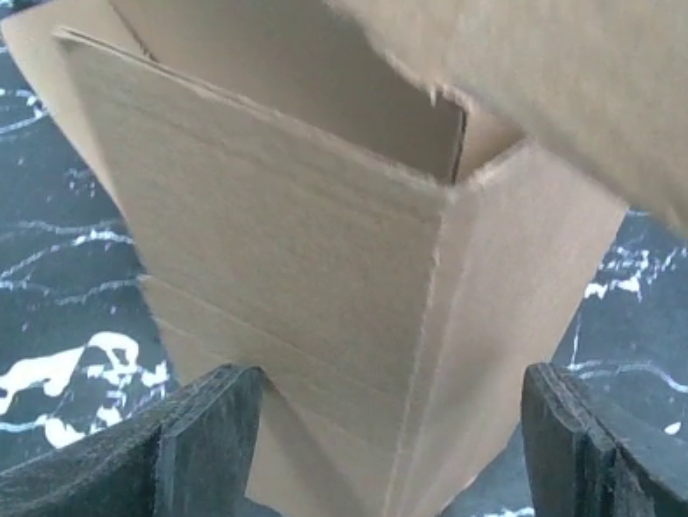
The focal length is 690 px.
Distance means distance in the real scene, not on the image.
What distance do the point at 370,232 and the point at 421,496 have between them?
111mm

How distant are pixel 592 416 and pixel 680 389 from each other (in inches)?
7.06

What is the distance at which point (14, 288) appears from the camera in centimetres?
29.5

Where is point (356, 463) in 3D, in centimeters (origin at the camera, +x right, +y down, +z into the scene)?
(0.3, 5.2, 17.1)

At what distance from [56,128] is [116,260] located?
0.09 m

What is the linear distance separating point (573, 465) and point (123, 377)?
0.21m

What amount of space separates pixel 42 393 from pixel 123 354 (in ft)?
0.10

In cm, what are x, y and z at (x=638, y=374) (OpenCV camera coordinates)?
(11.7, 4.6, 26.2)

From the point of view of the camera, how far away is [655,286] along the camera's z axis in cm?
28.7

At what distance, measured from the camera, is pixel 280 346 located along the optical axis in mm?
150

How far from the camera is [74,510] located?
0.08 m

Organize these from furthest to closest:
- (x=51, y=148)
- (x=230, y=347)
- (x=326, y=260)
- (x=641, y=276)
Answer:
(x=51, y=148), (x=641, y=276), (x=230, y=347), (x=326, y=260)

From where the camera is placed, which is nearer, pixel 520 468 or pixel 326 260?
pixel 326 260

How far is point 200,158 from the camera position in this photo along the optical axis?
0.392 feet

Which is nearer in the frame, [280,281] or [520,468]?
[280,281]

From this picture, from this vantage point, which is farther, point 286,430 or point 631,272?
point 631,272

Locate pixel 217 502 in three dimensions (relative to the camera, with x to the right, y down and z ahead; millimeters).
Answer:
(-23, 45, 128)

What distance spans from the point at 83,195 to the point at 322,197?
0.24 meters

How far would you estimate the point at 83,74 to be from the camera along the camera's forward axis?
12.2 cm

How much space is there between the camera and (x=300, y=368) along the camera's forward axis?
0.15 meters

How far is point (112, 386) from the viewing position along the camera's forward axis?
26.7 cm

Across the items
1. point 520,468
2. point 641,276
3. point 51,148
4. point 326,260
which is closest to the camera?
point 326,260

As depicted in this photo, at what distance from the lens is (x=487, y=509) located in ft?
0.77
